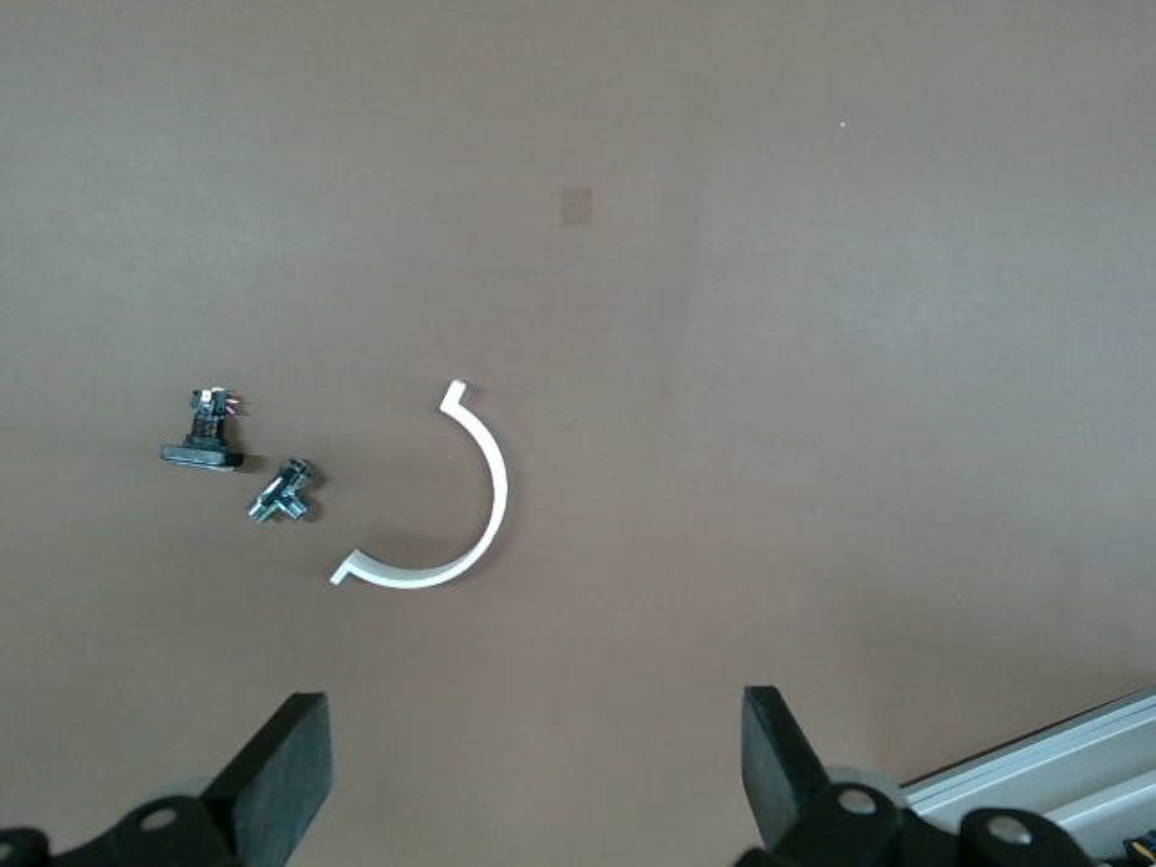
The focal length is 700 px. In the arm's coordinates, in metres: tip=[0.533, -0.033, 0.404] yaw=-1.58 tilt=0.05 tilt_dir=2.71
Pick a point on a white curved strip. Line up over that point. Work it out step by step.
White curved strip: at (501, 488)
Spot straight below the gripper: (581, 451)
Error right in the image ≈ -0.066 m
Error up in the image ≈ -0.029 m
Image right, in the arm's axes = (cos(yaw), sin(yaw)) = (cos(-1.58), sin(-1.58)) = (-0.009, -1.000)
Image up, in the arm's axes = (-sin(yaw), cos(yaw)) = (1.000, -0.009)
Move = error right · image right + error up · image up = -0.066 · (-0.009, -1.000) + (-0.029) · (1.000, -0.009) = (-0.028, 0.066) m
Target = tip + move = (0.533, -0.033) + (-0.028, 0.066) = (0.505, 0.033) m
Length of the move = √((-0.028)² + 0.066²) = 0.072 m
Lined up before the move (within 0.02 m)? 0.072 ≥ 0.02, so no
